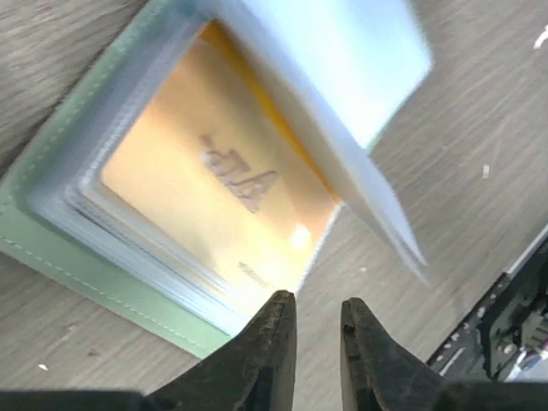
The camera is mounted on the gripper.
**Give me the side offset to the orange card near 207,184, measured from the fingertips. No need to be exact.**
Relative to the jaws, the side-to-side position of the orange card near 207,184 is 3 centimetres to the left.

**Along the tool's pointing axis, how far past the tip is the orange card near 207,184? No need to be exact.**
The orange card near 207,184 lies ahead of the gripper tips, along the gripper axis, by 3 centimetres.

